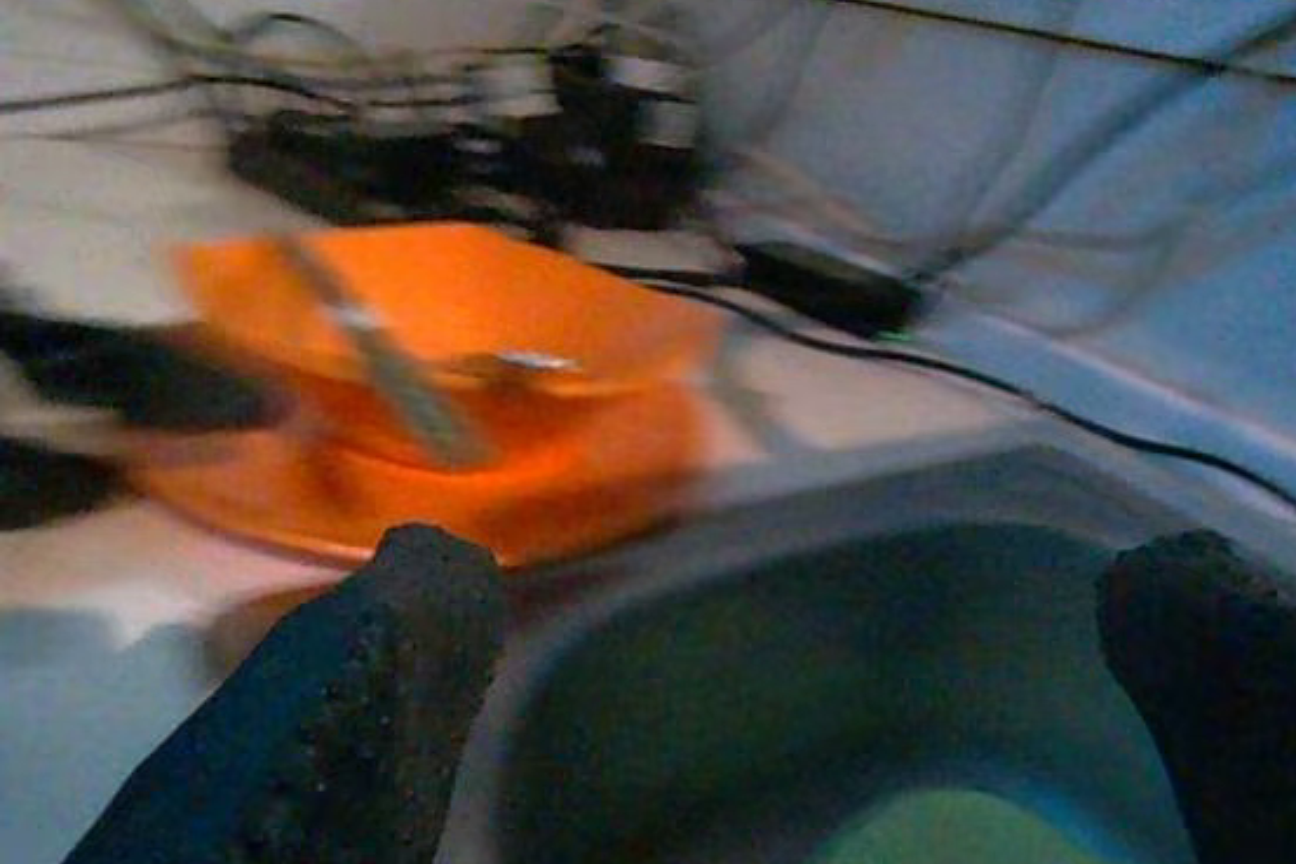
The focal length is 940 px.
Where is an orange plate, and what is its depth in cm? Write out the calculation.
Pixel: (613, 477)
Edges: (190, 516), (697, 464)
Apparent size = √((697 - 190)² + (516 - 464)²) = 510 px
Real size ≈ 19.1 cm
Distance = focal length · real size / apparent size = 940 · 19.1 / 510 = 35.2 cm
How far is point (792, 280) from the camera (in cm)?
63.5
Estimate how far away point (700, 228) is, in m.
0.773
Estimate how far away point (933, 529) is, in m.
0.415
